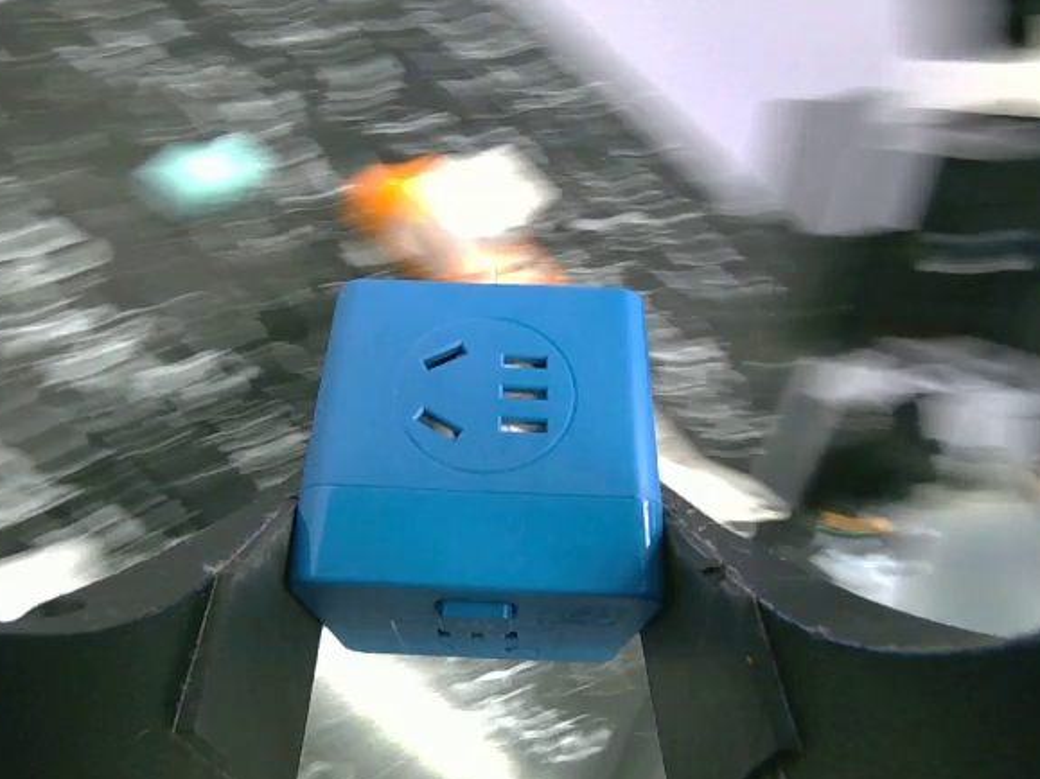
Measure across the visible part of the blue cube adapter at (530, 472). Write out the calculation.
Real span ≈ 5.8 cm
Opposite edges: (304, 464), (658, 477)
Apparent span = √((658 − 304)² + (477 − 464)²) = 354 px
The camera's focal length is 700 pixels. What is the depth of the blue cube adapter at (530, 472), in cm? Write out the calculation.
Distance from the camera = focal length × real span / apparent span = 700 × 5.8 / 354 = 11.5 cm
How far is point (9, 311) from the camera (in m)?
0.448
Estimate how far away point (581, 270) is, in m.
0.641
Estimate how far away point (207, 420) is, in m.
0.470
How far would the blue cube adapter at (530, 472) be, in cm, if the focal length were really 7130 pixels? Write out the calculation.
Distance from the camera = focal length × real span / apparent span = 7130 × 5.8 / 354 = 116.8 cm
